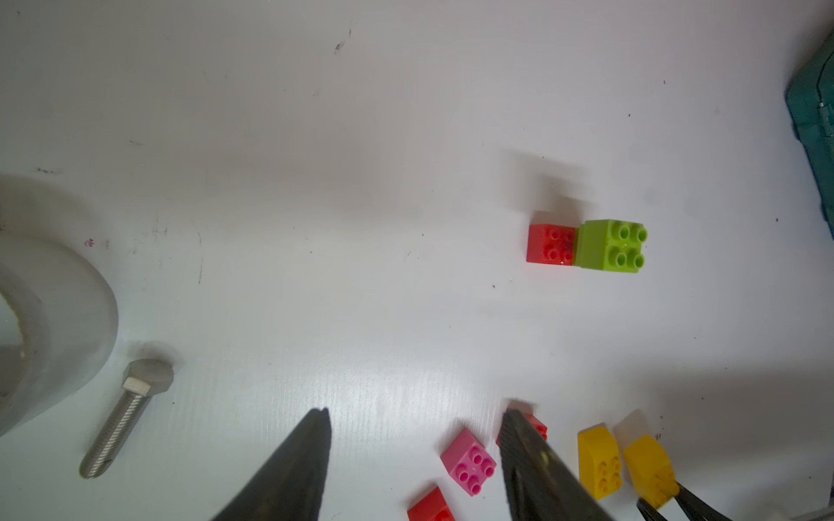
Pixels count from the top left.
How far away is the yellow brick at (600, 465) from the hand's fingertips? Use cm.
approximately 28.5 centimeters
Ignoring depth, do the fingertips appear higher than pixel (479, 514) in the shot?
yes
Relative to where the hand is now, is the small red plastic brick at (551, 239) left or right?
right
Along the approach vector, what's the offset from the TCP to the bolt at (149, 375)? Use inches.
approximately 2.4 inches
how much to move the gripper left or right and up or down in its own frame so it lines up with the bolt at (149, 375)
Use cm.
left by 15.7 centimeters, down by 4.6 centimeters
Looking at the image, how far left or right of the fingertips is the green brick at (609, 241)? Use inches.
right by 5.8 inches
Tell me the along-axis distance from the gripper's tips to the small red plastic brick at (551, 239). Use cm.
approximately 16.2 centimeters
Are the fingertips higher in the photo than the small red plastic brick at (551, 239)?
no
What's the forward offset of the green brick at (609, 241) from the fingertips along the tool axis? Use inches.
approximately 5.6 inches
